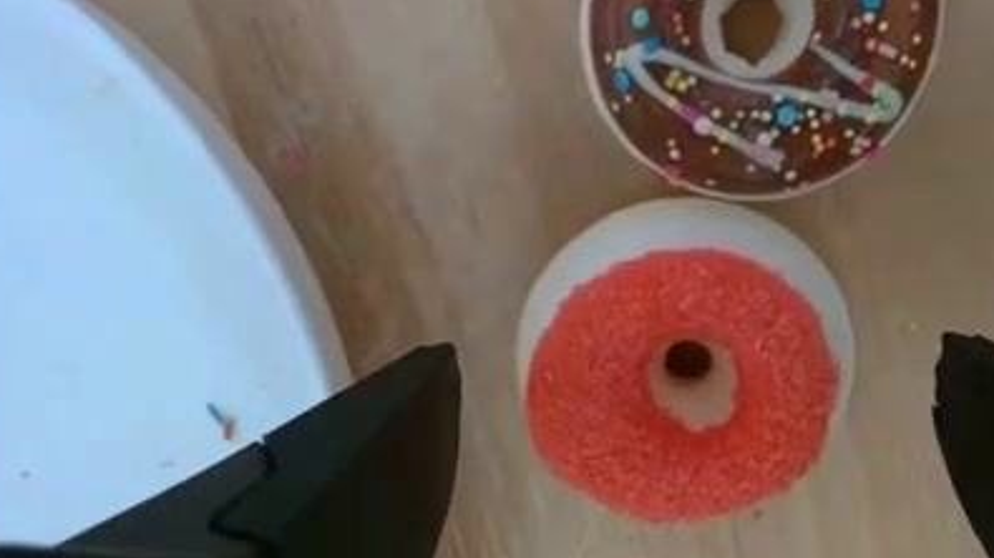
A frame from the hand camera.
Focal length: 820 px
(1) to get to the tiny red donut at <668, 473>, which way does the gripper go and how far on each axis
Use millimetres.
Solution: Left by 3 mm / down by 18 mm / back by 0 mm.
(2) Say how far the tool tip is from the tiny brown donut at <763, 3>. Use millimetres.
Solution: 48 mm.
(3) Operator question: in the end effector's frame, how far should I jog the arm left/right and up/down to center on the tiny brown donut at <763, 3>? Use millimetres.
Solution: Right by 9 mm / up by 45 mm.
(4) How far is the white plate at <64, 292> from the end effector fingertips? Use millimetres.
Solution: 109 mm.
